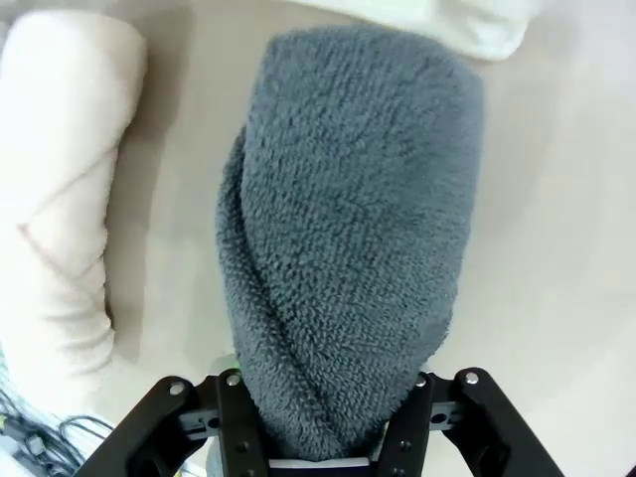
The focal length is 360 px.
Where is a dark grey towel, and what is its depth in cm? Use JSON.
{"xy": [348, 230], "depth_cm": 9.3}
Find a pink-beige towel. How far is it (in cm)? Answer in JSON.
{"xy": [65, 198], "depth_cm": 12.9}
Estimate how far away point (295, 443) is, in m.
0.090
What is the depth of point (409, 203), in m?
0.093
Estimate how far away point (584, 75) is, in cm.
13.6
